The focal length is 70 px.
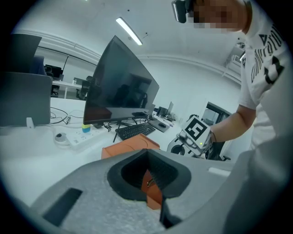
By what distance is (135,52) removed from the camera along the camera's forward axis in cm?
281.0

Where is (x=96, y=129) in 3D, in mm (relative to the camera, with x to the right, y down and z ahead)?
(-289, 79, 343)

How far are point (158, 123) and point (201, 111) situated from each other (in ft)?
6.114

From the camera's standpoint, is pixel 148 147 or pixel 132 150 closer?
pixel 132 150

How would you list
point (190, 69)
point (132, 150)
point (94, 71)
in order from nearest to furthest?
point (132, 150) < point (190, 69) < point (94, 71)

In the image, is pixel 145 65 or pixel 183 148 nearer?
pixel 183 148

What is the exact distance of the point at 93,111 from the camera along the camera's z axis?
0.247 m

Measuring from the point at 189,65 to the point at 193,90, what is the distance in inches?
40.34

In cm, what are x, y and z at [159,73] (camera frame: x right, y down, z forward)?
(52.6, -176.6, 254.8)

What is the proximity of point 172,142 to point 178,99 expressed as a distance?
2374 millimetres

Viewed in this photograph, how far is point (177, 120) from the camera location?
88.75 inches

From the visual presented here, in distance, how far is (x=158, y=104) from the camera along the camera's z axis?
2.607m

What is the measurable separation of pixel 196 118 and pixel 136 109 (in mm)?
434

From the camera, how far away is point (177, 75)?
2259 millimetres

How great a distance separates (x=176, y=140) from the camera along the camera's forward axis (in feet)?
0.778

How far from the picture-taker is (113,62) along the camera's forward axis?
216 mm

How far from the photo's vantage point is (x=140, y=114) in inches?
26.33
